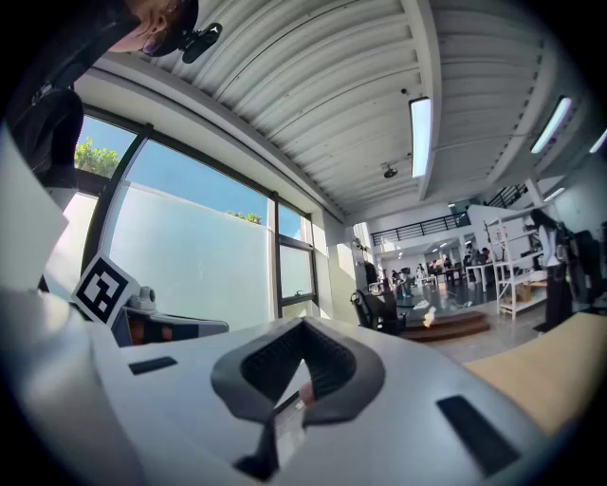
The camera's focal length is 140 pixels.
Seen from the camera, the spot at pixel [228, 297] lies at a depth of 47.0 in.
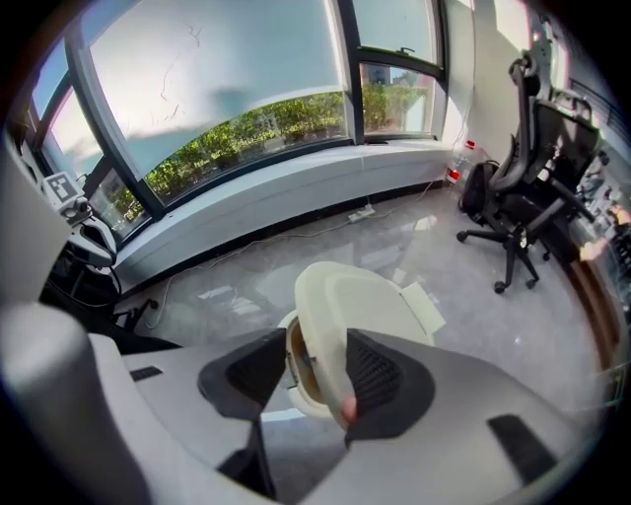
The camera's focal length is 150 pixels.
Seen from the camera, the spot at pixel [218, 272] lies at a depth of 35.9 in.
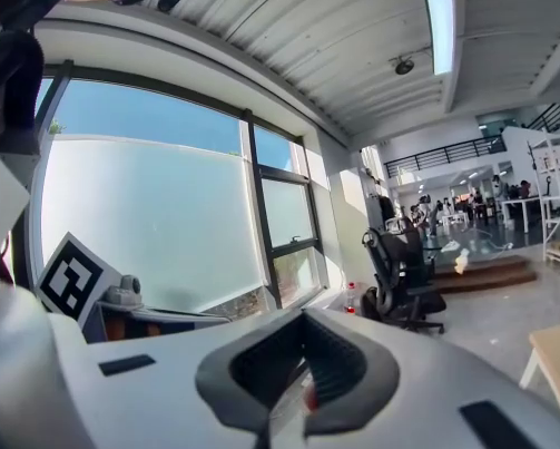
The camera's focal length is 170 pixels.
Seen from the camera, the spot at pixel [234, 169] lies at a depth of 58.2 in.
